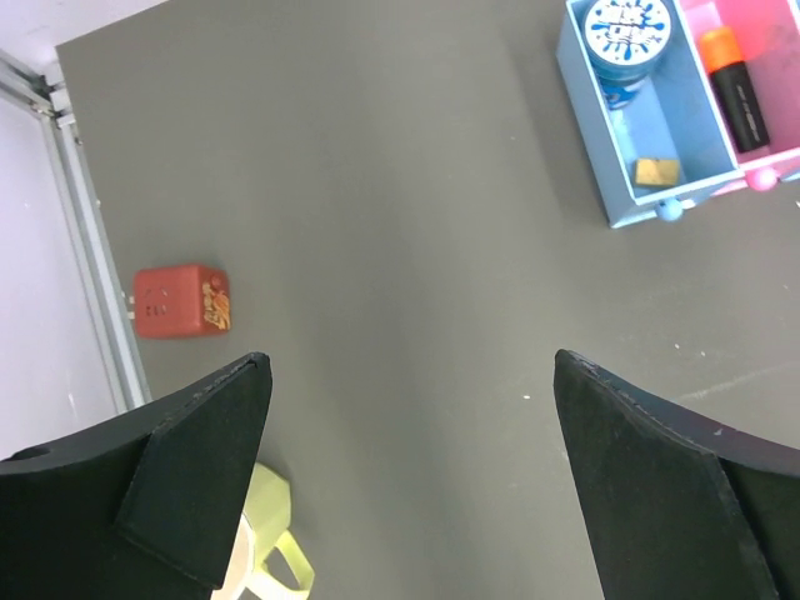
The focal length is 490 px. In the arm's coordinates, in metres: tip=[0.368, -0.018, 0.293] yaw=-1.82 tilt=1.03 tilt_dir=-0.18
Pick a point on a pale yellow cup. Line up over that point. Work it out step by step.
Pale yellow cup: at (263, 534)
Where the gripper would land: (447, 372)
Error right in the picture: about -0.121 m
Error up in the picture: about -0.108 m
Picture right, in the arm's axes = (cos(yaw), sin(yaw)) = (cos(-1.82), sin(-1.82)) = (-0.247, -0.969)
Picture up, in the arm's axes = (-sin(yaw), cos(yaw)) = (0.969, -0.247)
Move = error right * picture right + error up * picture up = -0.121 * (-0.247, -0.969) + (-0.108) * (0.969, -0.247) = (-0.075, 0.144) m
Goal = tip + move = (0.368, -0.018) + (-0.075, 0.144) = (0.293, 0.126) m
Distance to move = sqrt((-0.075)^2 + 0.144^2) = 0.162 m
Lined up already (within 0.02 m)? 0.162 >= 0.02, so no
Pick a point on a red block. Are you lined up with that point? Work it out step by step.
Red block: at (181, 300)
Where the gripper would land: (447, 372)
Error right in the picture: about -0.206 m
Error up in the picture: about 0.056 m
Picture right, in the arm's axes = (cos(yaw), sin(yaw)) = (cos(-1.82), sin(-1.82)) = (-0.247, -0.969)
Picture up, in the arm's axes = (-sin(yaw), cos(yaw)) = (0.969, -0.247)
Move = error right * picture right + error up * picture up = -0.206 * (-0.247, -0.969) + 0.056 * (0.969, -0.247) = (0.105, 0.186) m
Goal = tip + move = (0.368, -0.018) + (0.105, 0.186) = (0.473, 0.168) m
Distance to move = sqrt(0.105^2 + 0.186^2) = 0.214 m
Lined up (within 0.02 m)? 0.214 >= 0.02, so no
